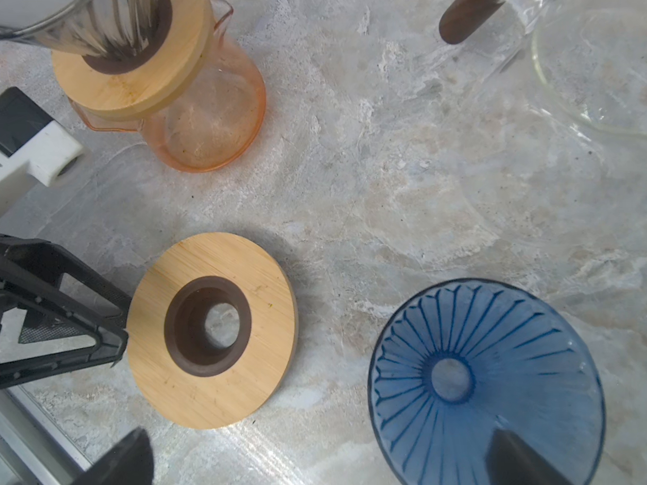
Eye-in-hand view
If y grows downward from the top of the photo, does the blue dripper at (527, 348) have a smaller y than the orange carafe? no
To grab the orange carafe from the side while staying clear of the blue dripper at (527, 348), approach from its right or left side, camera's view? left
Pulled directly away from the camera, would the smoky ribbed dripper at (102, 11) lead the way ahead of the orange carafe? no
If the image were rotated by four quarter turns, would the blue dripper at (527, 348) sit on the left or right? right
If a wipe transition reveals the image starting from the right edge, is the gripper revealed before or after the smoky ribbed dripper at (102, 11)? before
